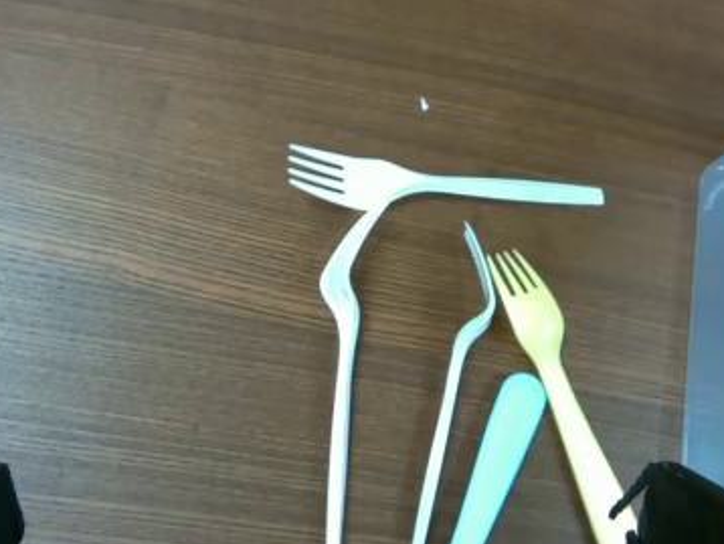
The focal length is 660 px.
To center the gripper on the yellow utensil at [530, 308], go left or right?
My answer: right.

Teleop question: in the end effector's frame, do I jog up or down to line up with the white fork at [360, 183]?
In the gripper's frame, pointing straight at the white fork at [360, 183] requires the gripper to move down.

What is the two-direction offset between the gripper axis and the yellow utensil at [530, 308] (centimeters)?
The alignment correction needed for the yellow utensil at [530, 308] in the gripper's own frame is 9.5cm right and 8.6cm down.

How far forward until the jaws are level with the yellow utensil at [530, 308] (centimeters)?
20.3cm ahead.

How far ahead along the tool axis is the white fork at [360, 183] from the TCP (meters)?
0.238m from the fingertips.

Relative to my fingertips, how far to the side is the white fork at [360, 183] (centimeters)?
1.3cm right to line up with the white fork at [360, 183].

